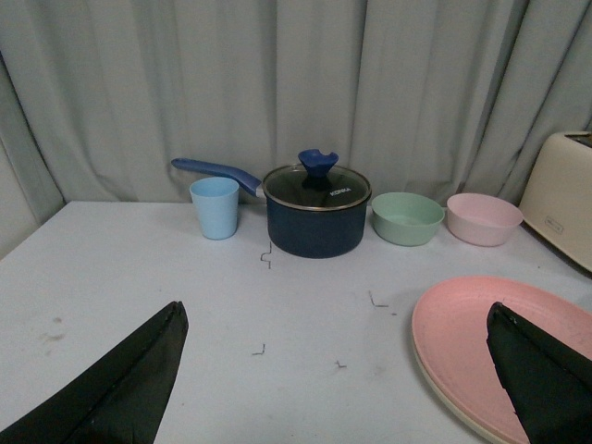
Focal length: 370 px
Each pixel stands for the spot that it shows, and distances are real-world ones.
Operator: What is the distance between the spot at (71, 326) and the spot at (454, 382), measured point to point? A rough figure will do.
Robot: 44cm
Operator: What is the distance between the spot at (215, 265) and the spot at (24, 309), measured point to point? A rough figure will do.
Robot: 24cm
Operator: What is the distance between the spot at (469, 203) and the spot at (87, 63), measured point to point? A rough figure will do.
Robot: 68cm
Operator: Please report the distance between the lens and the spot at (87, 63). A rough figure will do.
Robot: 55cm
Operator: Give me the depth of the spot at (215, 265). A rough figure will do.
Robot: 55cm
Operator: Compared with the spot at (71, 326), is the spot at (209, 32) farther from the camera?
Robot: Yes
Operator: Estimate the camera's range to the spot at (24, 309). A rough figure will do.
Robot: 46cm
Operator: What distance separates the spot at (454, 382) from the camera? A rough figure will do.
Robot: 37cm
